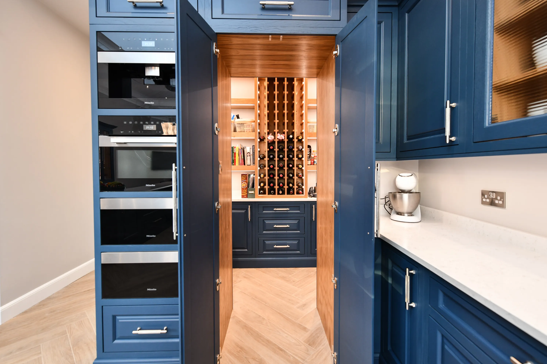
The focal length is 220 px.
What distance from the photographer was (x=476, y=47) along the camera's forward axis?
96 centimetres

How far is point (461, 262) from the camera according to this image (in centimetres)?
90

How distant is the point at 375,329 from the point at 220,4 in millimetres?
2336

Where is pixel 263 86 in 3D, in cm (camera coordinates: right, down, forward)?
(-14, -139, 311)

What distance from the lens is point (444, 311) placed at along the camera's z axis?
0.91 m

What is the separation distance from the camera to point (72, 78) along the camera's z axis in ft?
8.48

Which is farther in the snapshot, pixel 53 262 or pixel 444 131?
pixel 53 262

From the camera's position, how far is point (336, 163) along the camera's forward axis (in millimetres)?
1516

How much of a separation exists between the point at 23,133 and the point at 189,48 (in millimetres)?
2206

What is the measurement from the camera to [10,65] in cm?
197

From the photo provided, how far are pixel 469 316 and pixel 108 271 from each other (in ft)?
6.15

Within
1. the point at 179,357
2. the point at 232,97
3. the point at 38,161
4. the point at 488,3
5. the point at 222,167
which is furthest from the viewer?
the point at 232,97

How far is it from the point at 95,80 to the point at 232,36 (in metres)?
0.90

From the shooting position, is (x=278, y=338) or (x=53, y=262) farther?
(x=53, y=262)

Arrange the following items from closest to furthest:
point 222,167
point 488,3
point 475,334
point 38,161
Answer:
point 475,334 < point 488,3 < point 222,167 < point 38,161

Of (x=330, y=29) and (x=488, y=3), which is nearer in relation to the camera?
(x=488, y=3)

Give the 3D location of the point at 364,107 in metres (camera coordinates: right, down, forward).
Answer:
(0.48, -0.40, 1.13)

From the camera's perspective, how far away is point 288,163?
3.22 meters

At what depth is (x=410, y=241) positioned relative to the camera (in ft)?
3.80

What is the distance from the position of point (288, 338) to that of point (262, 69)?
2.34m

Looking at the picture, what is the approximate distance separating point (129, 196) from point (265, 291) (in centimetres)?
177

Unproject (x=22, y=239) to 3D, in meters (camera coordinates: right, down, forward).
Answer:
(-2.37, 0.54, 2.09)

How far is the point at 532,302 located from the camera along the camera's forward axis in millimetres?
633
